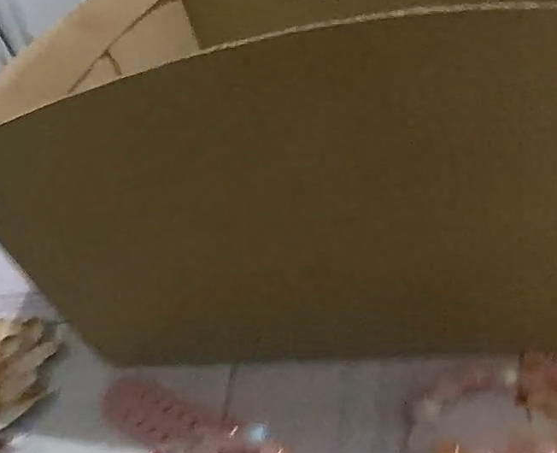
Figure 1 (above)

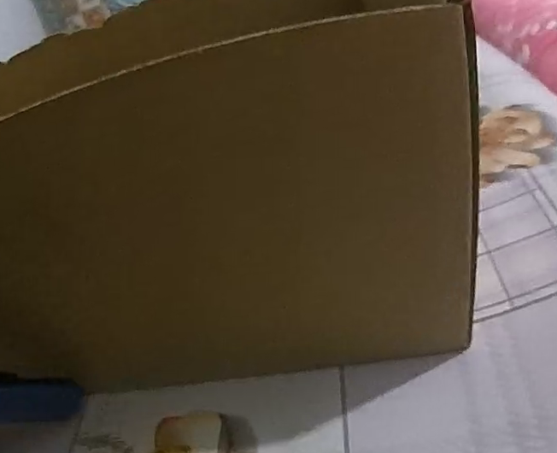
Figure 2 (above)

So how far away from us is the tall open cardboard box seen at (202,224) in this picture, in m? About 0.136 m
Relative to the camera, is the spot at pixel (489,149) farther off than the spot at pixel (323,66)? Yes
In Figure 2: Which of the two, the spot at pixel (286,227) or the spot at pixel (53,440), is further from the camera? The spot at pixel (53,440)
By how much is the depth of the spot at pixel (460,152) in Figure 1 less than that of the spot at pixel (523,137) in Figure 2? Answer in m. 0.140 m
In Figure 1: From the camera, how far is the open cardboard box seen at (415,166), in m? About 0.112 m
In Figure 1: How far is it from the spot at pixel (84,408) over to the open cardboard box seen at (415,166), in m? About 0.147 m
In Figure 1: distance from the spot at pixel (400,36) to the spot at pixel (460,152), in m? About 0.030 m
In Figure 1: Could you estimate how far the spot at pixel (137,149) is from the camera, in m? About 0.119 m
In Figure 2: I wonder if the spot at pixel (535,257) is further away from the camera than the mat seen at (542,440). Yes
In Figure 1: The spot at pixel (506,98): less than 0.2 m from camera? Yes
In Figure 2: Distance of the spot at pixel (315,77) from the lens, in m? About 0.113 m
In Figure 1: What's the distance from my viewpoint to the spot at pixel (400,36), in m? About 0.091 m
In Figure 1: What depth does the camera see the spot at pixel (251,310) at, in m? About 0.158 m
